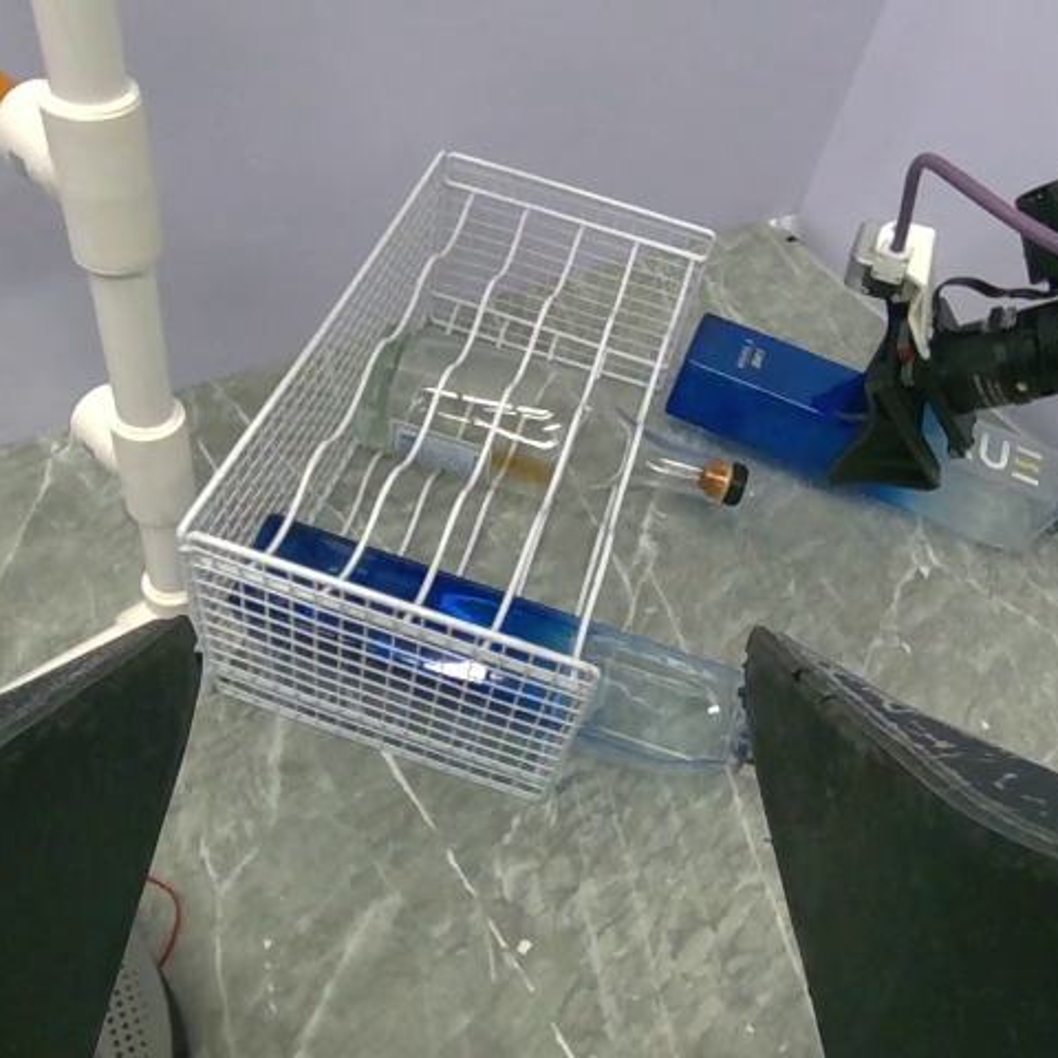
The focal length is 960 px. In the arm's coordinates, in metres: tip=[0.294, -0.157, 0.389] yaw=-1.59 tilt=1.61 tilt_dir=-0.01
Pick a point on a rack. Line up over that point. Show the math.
Rack: pixel (375, 671)
Spot straight below the gripper: below the image
Gap right in the image ≈ -0.021 m
Gap up in the image ≈ 0.177 m
Image right, in the arm's axes = (cos(yaw), sin(yaw)) = (cos(-1.59), sin(-1.59)) = (-0.019, -1.000)
Image up, in the arm's axes = (-sin(yaw), cos(yaw)) = (1.000, -0.019)
Move = gap right · image right + gap up · image up = -0.021 · (-0.019, -1.000) + 0.177 · (1.000, -0.019) = (0.177, 0.018) m
Target = tip + move = (0.294, -0.157) + (0.177, 0.018) = (0.471, -0.139) m
Distance to move = √(0.177² + 0.018²) = 0.178 m
Lined up already (within 0.02 m)? 0.178 ≥ 0.02, so no
